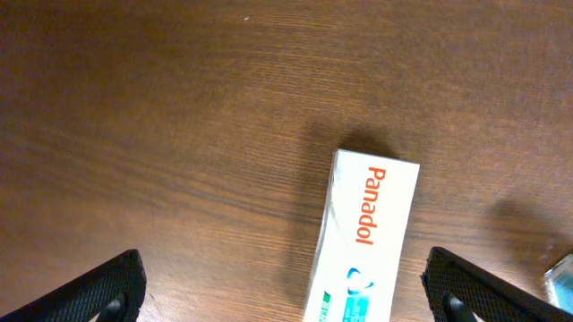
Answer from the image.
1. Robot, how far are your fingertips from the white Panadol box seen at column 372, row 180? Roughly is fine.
About 9 centimetres.
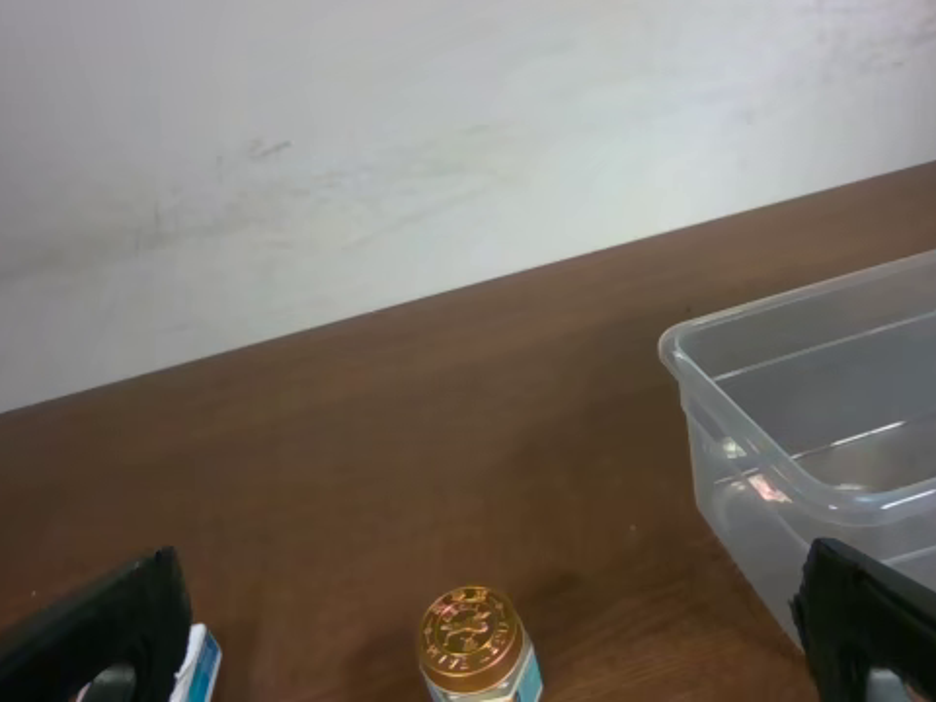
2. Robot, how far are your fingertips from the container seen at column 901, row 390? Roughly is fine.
About 33 centimetres.
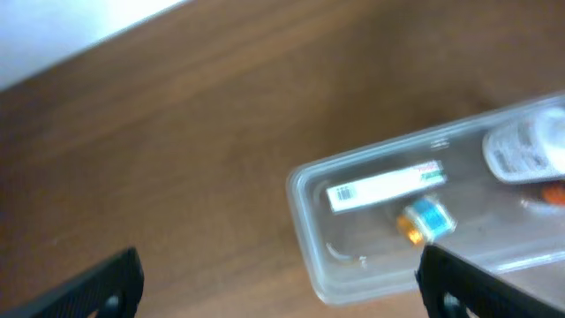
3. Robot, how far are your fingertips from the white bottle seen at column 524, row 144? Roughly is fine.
About 29 centimetres.
